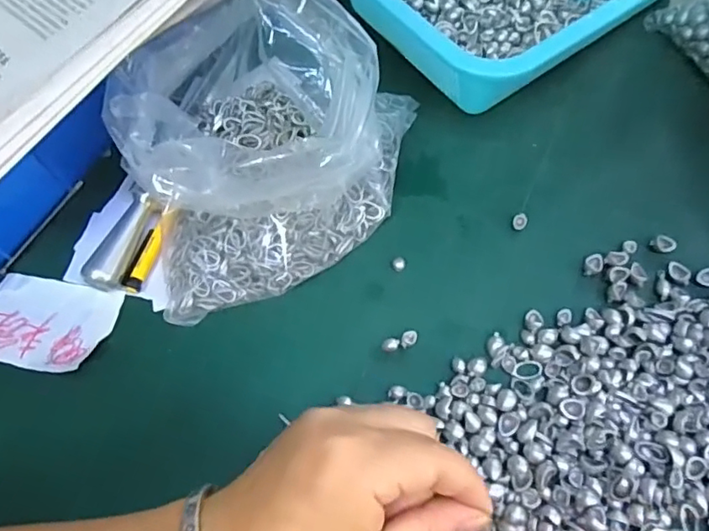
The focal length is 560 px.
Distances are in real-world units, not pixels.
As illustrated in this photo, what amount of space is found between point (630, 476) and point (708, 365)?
79 millimetres

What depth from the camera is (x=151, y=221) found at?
1.130ft

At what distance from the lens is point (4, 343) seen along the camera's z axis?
320 millimetres

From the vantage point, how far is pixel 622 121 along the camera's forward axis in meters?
0.380

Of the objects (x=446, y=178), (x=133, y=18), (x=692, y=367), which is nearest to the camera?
(x=133, y=18)

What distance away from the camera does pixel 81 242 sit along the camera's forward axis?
35.0cm

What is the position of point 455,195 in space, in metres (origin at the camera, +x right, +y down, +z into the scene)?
(0.064, -0.045, 0.358)

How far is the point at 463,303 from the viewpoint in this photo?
32.9 centimetres

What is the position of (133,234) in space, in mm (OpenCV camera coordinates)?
(-133, -19, 337)

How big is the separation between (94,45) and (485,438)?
276 mm

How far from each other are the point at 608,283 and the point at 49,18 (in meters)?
0.330

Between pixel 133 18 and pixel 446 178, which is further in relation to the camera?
pixel 446 178

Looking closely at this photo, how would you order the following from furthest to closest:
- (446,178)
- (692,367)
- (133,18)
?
(446,178) → (692,367) → (133,18)

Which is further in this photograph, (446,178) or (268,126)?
(446,178)

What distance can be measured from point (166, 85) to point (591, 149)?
0.905ft

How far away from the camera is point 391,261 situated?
337mm

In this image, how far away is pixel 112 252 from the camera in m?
0.328

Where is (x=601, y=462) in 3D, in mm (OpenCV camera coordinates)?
(122, 97, 283)

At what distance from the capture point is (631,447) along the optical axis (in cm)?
28.4

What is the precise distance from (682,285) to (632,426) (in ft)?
0.296

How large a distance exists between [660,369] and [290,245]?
21.2 centimetres

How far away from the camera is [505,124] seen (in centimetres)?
38.0

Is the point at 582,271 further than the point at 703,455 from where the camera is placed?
Yes
